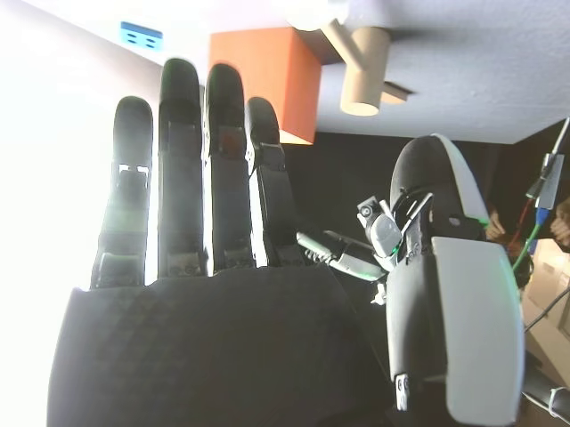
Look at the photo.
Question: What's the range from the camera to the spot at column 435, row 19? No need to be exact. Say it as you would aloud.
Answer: Two hundred thirty-one millimetres

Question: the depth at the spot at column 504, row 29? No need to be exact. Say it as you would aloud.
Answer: Two hundred twenty-seven millimetres

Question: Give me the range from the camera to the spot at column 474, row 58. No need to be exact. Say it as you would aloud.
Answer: Two hundred eighty-four millimetres

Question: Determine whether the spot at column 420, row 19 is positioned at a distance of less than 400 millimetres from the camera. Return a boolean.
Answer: True

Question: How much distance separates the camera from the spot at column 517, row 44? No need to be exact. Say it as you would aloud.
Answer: Two hundred forty-five millimetres

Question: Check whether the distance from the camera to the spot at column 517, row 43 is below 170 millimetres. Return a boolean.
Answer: False

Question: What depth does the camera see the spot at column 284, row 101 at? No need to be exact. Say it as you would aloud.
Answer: Two hundred eighty-four millimetres

